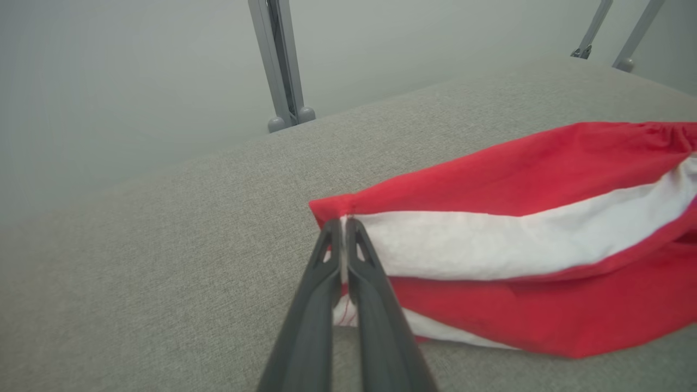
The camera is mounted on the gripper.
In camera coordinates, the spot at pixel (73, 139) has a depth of 45 centimetres.
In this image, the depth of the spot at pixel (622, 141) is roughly 20 centimetres.
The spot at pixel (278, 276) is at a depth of 19 centimetres.
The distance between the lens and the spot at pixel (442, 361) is 15 centimetres.
